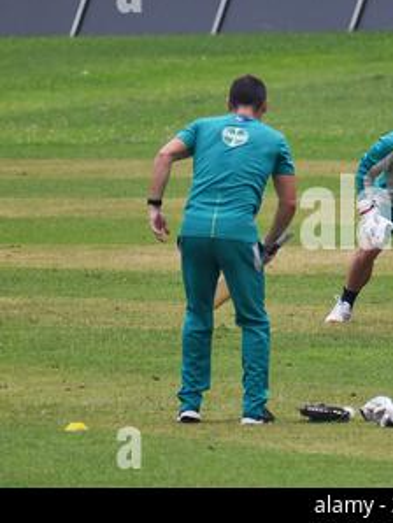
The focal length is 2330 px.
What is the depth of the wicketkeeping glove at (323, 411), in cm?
1357.8
